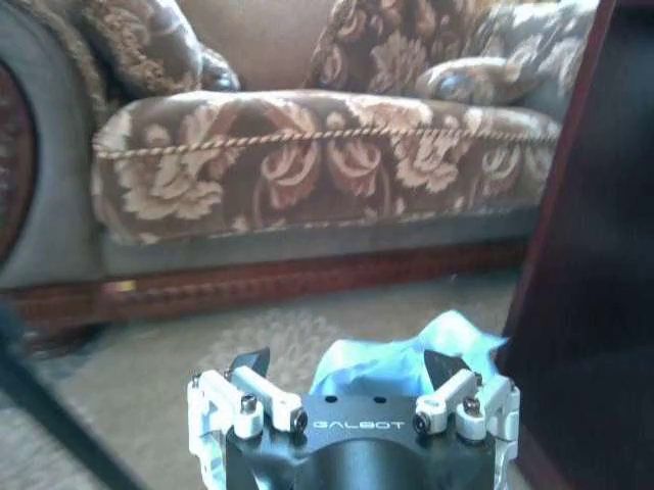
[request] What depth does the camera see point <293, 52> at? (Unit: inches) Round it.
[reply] Point <293, 52> sits about 57in away.
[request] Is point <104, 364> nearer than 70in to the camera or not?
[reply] Yes
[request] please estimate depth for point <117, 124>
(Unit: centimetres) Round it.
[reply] About 67cm.
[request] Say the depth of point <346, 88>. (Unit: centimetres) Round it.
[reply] Its depth is about 132cm.
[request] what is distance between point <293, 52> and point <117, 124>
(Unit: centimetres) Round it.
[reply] The distance is about 95cm.
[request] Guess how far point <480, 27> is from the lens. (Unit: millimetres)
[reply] 1494mm, roughly.
